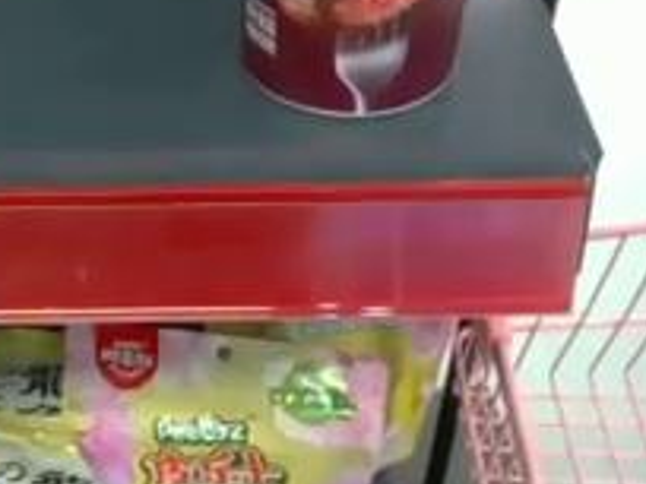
Query: How far does the surface at (1, 115) lie from the point of view of this shot? Use cm. Use a full sentence.
Result: From where the picture was taken, the surface at (1, 115) is about 30.9 cm away.
Query: How far does the surface at (191, 264) lie from the point of view of this shot? Use cm. Use a full sentence.
Result: From where the picture was taken, the surface at (191, 264) is about 29.8 cm away.
Query: How far does the surface at (577, 191) lie from the point of view of this shot? Use cm. Use a full sentence.
Result: From where the picture was taken, the surface at (577, 191) is about 30.5 cm away.
Query: How far does the surface at (77, 251) lie from the point of view of this shot? Use cm. Use a full sentence.
Result: From where the picture was taken, the surface at (77, 251) is about 29.3 cm away.
Query: How far does the surface at (26, 374) lie from the point of view of this shot? Use cm. Use a full sentence.
Result: From where the picture was taken, the surface at (26, 374) is about 71.7 cm away.
